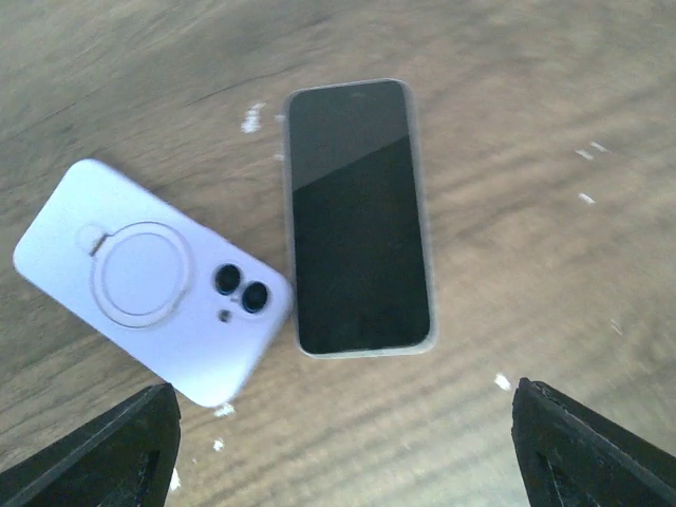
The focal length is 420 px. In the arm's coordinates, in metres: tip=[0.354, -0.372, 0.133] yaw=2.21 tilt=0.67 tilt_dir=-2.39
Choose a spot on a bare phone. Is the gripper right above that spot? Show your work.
Bare phone: pixel (355, 216)
Where the gripper would land: (365, 378)
Offset right in the image ≈ -0.003 m
Offset up in the image ≈ 0.082 m
Image right, in the arm's axes = (cos(yaw), sin(yaw)) = (cos(2.21), sin(2.21)) = (-0.597, 0.803)
Image up, in the arm's axes = (-sin(yaw), cos(yaw)) = (-0.803, -0.597)
Move = offset right * image right + offset up * image up = -0.003 * (-0.597, 0.803) + 0.082 * (-0.803, -0.597) = (-0.064, -0.051) m
Target = tip + move = (0.354, -0.372) + (-0.064, -0.051) = (0.290, -0.423) m
Distance to move = sqrt((-0.064)^2 + (-0.051)^2) = 0.082 m
Lined up (within 0.02 m)? 0.082 >= 0.02, so no
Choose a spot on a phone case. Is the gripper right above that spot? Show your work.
Phone case: pixel (116, 254)
Where the gripper would land: (365, 378)
Offset right in the image ≈ -0.131 m
Offset up in the image ≈ 0.065 m
Image right, in the arm's axes = (cos(yaw), sin(yaw)) = (cos(2.21), sin(2.21)) = (-0.597, 0.803)
Image up, in the arm's axes = (-sin(yaw), cos(yaw)) = (-0.803, -0.597)
Move = offset right * image right + offset up * image up = -0.131 * (-0.597, 0.803) + 0.065 * (-0.803, -0.597) = (0.026, -0.144) m
Target = tip + move = (0.354, -0.372) + (0.026, -0.144) = (0.380, -0.516) m
Distance to move = sqrt(0.026^2 + (-0.144)^2) = 0.146 m
Lined up (within 0.02 m)? 0.146 >= 0.02, so no
